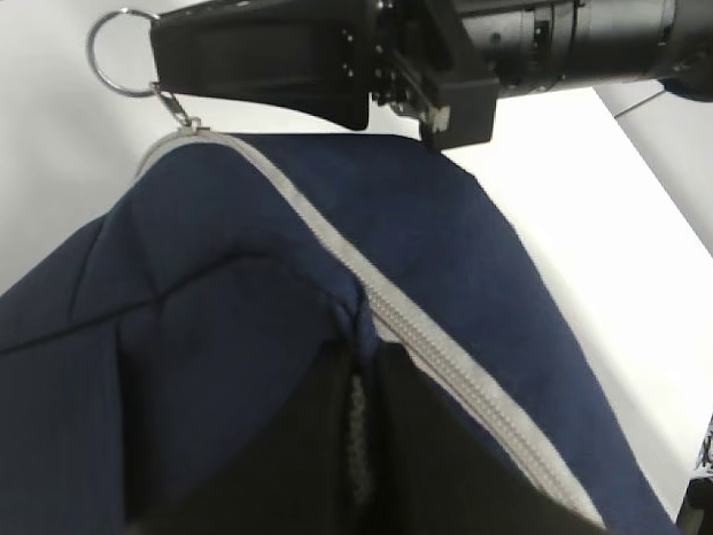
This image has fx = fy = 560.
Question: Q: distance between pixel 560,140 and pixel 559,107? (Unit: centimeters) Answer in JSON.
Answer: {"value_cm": 4.2}

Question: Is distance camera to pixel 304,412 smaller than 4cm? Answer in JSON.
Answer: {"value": false}

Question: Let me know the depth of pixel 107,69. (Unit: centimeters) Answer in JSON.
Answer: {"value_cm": 36.9}

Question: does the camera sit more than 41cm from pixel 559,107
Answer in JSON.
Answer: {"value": true}

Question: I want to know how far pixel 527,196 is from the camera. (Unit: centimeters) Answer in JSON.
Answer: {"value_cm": 52.2}

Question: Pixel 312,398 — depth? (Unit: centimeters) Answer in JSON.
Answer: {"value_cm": 9.1}

